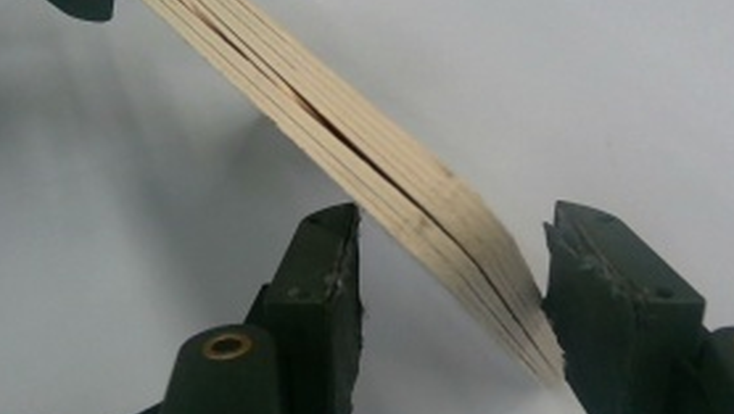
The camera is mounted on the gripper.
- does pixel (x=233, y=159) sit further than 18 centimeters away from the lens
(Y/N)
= Y.
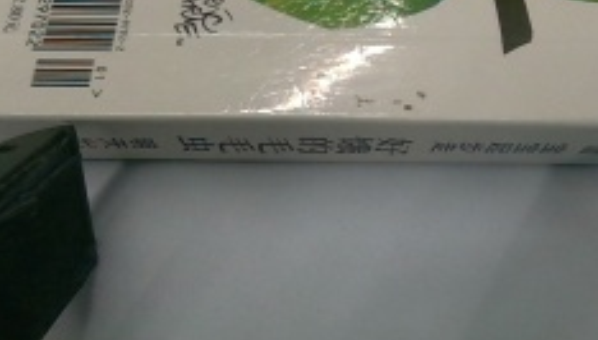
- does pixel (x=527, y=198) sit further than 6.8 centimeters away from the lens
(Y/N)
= Y.
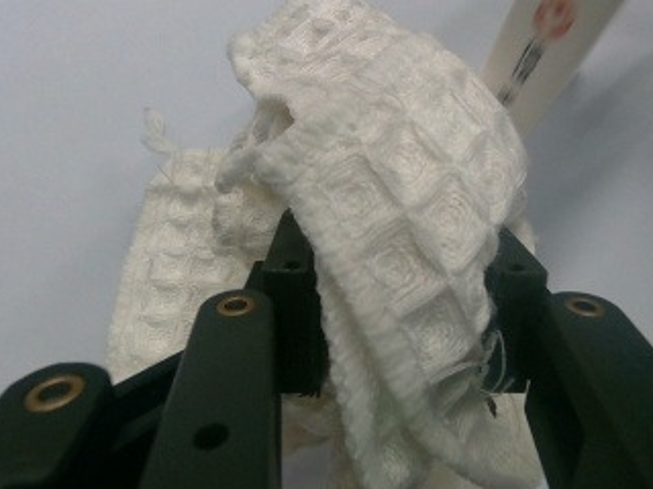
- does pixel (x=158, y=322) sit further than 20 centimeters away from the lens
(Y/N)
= N.
